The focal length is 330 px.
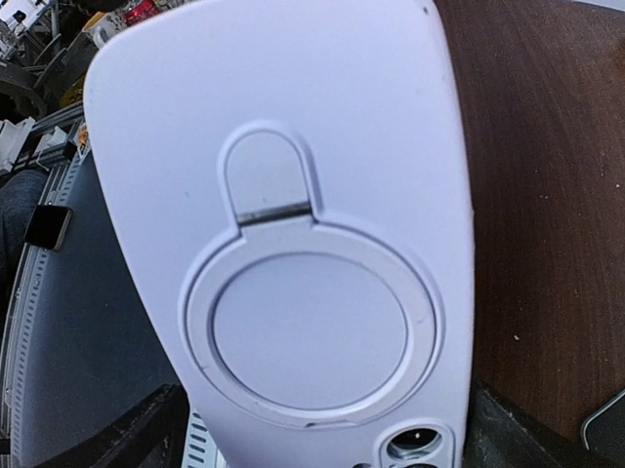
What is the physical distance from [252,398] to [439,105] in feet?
0.25

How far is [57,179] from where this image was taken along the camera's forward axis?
0.48m

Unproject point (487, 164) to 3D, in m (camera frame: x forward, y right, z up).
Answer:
(0.284, 0.163, 0.064)

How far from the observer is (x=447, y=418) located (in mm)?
72

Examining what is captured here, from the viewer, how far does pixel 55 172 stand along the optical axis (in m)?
0.49

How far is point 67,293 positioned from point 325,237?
0.47m

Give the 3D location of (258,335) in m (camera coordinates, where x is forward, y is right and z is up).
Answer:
(0.069, -0.013, -0.023)

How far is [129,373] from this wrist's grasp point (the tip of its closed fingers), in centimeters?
30.3

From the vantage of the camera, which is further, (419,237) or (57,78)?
(57,78)

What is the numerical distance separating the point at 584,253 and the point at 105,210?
1.826ft

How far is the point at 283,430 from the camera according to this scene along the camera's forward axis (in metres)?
0.08

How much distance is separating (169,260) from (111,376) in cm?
34.6

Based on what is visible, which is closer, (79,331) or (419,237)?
(419,237)

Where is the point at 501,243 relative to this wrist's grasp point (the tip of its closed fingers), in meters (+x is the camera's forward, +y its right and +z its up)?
(0.163, 0.157, 0.044)

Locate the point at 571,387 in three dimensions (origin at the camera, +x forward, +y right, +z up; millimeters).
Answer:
(193, 207, -127)

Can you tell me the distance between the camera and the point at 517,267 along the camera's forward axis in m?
0.24

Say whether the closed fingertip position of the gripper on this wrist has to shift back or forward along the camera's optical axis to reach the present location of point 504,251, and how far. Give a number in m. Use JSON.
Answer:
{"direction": "forward", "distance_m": 0.160}

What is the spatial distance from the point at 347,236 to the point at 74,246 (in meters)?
0.48

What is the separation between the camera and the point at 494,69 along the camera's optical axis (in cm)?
32.3

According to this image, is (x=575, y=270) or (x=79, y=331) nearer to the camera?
(x=575, y=270)

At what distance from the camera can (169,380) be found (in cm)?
28.1

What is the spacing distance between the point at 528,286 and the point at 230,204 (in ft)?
0.87

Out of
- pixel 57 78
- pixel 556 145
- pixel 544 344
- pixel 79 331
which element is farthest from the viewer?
pixel 57 78

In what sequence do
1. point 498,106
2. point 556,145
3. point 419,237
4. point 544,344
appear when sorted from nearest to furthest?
point 419,237 → point 544,344 → point 556,145 → point 498,106

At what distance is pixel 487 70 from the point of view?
1.068 feet

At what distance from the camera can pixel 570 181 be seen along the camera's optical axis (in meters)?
0.25

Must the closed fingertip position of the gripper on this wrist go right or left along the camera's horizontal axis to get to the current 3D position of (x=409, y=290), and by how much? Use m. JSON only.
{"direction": "right", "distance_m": 0.016}
